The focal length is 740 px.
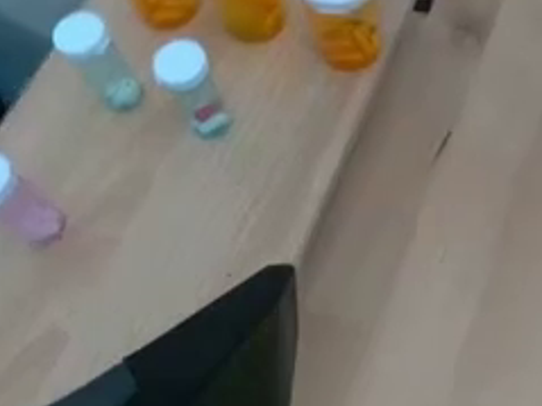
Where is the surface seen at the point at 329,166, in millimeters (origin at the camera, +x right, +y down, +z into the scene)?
(34, -20, 406)

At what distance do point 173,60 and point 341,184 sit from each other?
13.0 centimetres

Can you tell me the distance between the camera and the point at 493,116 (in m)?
0.45

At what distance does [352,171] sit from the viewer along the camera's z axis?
17.79 inches

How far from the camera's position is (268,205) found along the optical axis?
15.92 inches

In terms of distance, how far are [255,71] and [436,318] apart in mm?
179

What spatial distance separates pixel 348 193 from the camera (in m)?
0.45

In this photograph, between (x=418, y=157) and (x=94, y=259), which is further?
(x=418, y=157)

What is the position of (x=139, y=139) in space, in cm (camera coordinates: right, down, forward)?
(-7.2, -3.7, 43.9)

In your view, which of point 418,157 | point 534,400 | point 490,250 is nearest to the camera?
point 534,400

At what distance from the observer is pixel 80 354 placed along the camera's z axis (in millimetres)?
392

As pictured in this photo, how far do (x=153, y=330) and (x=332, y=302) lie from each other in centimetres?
9.8

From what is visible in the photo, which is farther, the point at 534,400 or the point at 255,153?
the point at 255,153

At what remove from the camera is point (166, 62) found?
378 mm

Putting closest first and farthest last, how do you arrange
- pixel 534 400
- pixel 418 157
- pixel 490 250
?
pixel 534 400
pixel 490 250
pixel 418 157

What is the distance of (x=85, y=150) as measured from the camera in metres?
0.44

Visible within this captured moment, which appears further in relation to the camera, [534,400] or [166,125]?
[166,125]

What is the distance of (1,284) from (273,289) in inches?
13.82

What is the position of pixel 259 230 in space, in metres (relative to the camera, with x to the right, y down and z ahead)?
(-0.004, 0.014, 0.399)

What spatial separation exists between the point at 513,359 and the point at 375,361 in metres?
0.07

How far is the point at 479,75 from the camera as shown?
0.46 meters

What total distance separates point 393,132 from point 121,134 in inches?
6.33

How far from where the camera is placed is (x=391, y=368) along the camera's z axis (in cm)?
39.8
